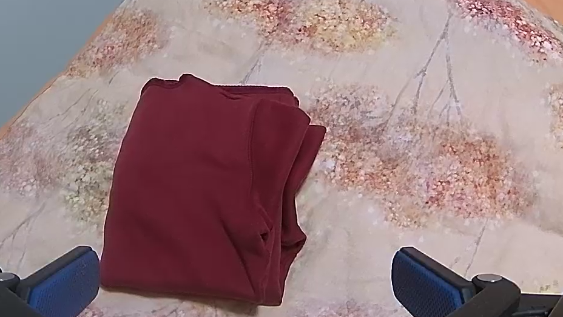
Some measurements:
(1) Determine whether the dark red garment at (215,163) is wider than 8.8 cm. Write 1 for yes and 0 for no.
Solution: 1
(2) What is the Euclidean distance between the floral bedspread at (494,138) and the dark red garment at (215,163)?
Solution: Around 34.3 cm.
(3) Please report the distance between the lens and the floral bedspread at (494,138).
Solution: Around 50.3 cm.
